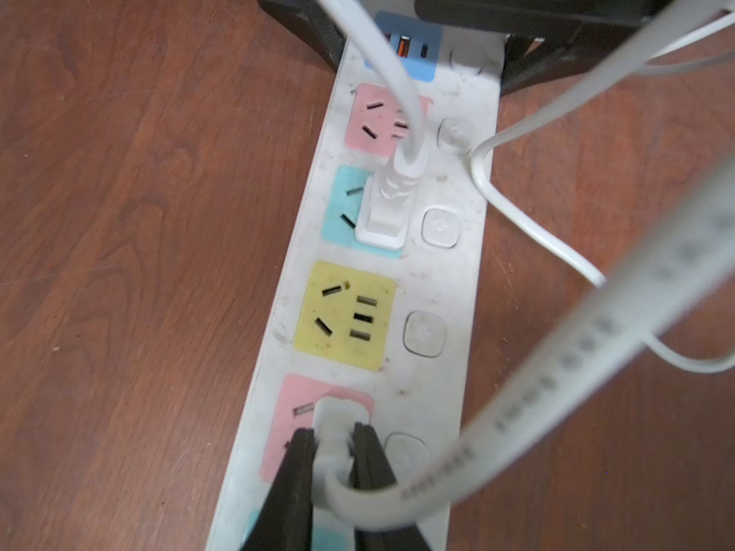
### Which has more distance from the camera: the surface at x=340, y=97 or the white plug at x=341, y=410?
the surface at x=340, y=97

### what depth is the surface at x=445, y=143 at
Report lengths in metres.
0.139 m

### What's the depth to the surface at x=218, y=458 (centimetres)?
12.7 cm

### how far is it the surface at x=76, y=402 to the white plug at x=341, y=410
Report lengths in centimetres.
12.2 cm

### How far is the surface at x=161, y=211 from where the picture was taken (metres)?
0.149 m

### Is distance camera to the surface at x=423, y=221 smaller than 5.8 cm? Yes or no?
no

